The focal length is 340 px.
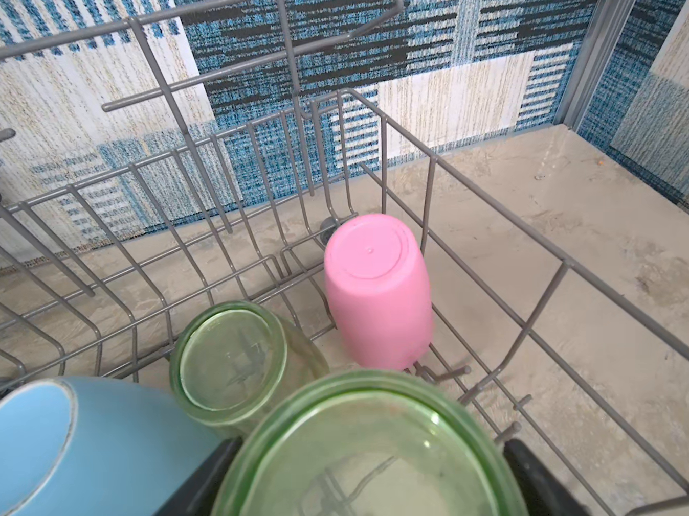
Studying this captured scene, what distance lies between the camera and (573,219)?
418 millimetres

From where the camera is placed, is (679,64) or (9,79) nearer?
(9,79)

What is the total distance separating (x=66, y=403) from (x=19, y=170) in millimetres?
351

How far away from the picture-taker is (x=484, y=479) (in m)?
0.072

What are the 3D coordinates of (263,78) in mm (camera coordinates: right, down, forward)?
(-93, -197, 415)

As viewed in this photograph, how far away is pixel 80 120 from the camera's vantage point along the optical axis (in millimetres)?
387

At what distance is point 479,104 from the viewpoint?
528mm

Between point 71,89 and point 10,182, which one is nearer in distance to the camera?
point 71,89

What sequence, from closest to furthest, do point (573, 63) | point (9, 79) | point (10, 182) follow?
1. point (9, 79)
2. point (10, 182)
3. point (573, 63)

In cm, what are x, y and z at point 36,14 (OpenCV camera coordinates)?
(-26.8, -20.1, 32.6)

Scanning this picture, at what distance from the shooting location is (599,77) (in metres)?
0.525

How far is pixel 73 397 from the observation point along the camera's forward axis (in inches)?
6.58

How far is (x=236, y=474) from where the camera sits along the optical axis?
7.5 cm

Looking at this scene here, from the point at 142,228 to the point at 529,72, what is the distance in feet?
1.988

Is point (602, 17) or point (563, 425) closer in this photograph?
point (563, 425)

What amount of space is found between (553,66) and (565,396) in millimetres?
483

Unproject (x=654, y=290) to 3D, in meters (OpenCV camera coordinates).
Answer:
(0.337, 0.033, 0.346)

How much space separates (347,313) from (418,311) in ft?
0.154

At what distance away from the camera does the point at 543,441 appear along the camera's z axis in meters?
0.269

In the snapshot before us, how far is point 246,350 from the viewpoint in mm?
190

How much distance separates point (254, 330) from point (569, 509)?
6.32 inches

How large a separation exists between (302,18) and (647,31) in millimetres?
471

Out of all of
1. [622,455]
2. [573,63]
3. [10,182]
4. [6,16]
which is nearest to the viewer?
[622,455]
